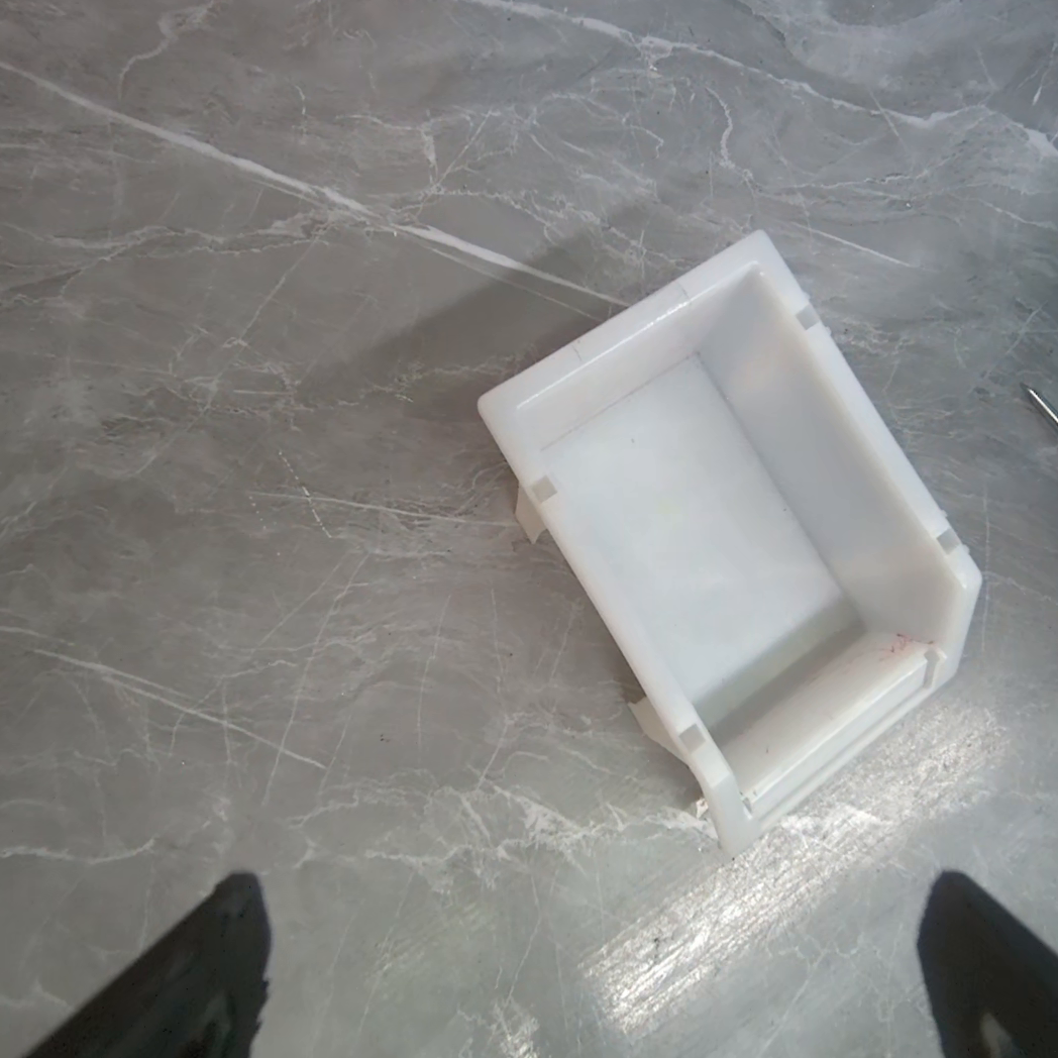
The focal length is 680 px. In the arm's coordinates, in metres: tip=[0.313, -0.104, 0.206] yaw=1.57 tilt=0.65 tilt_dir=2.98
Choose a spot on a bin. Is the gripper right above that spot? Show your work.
Bin: at (862, 435)
Going straight down, the gripper lands at: (540, 741)
Gap right in the picture ≈ 0.110 m
Gap up in the picture ≈ 0.104 m
Picture right, in the arm's axes = (cos(yaw), sin(yaw)) = (cos(1.57), sin(1.57)) = (0.001, 1.000)
Picture up, in the arm's axes = (-sin(yaw), cos(yaw)) = (-1.000, 0.001)
Move = gap right × picture right + gap up × picture up = 0.110 × (0.001, 1.000) + 0.104 × (-1.000, 0.001) = (-0.104, 0.110) m
Goal = tip + move = (0.313, -0.104) + (-0.104, 0.110) = (0.209, 0.006) m
Length of the move = √((-0.104)² + 0.110²) = 0.151 m
Lined up (within 0.02 m)? 0.151 ≥ 0.02, so no
